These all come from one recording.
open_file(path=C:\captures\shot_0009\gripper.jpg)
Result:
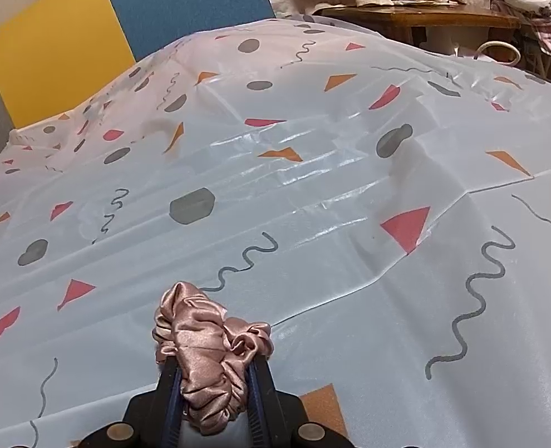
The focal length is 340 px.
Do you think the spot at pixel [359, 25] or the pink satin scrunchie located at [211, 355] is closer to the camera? Should be the pink satin scrunchie located at [211, 355].
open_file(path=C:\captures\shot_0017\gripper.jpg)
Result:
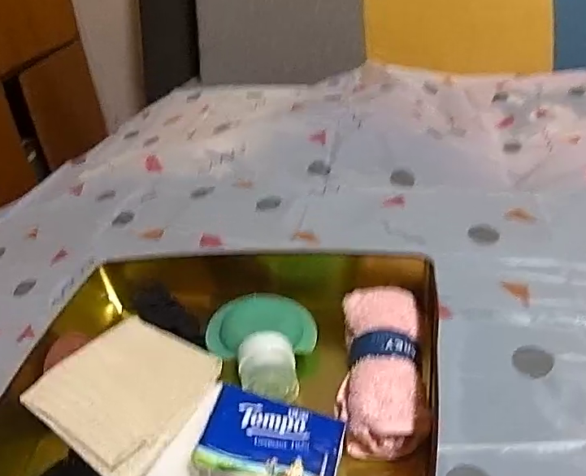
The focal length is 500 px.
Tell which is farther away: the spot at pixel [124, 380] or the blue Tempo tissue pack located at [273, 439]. The spot at pixel [124, 380] is more distant.
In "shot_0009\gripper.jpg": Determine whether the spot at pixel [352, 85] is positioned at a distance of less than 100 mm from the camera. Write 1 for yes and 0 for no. 0
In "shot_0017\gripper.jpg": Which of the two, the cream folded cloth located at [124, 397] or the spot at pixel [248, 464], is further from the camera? The cream folded cloth located at [124, 397], by depth.
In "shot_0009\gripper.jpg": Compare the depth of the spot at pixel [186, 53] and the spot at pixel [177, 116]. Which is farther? The spot at pixel [186, 53] is further away.
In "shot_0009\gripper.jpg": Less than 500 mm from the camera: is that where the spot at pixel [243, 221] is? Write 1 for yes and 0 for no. 1
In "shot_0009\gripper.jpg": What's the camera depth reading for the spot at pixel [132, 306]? Roughly 158 mm.
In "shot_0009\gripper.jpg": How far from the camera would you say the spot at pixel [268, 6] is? Maybe 772 mm.
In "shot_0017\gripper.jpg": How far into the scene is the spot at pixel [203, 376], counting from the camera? 292 mm, roughly.
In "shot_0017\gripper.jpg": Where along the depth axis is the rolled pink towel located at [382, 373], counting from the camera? 271 mm from the camera.
